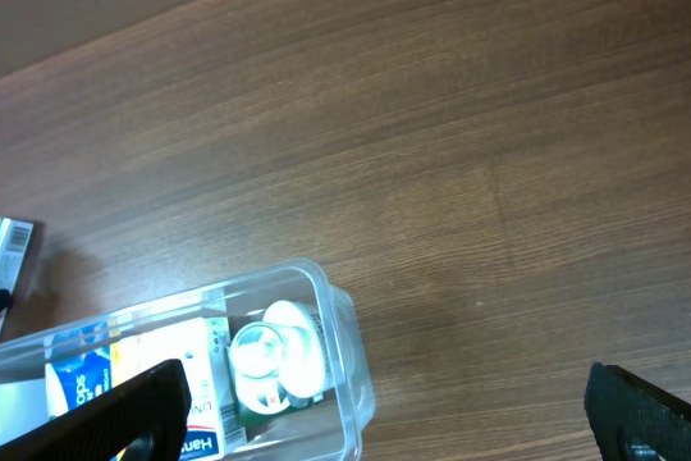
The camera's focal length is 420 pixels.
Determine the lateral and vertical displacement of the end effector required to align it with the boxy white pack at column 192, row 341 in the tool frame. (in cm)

left 16.2, down 14.3

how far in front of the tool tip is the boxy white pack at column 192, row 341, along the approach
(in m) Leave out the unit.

0.185

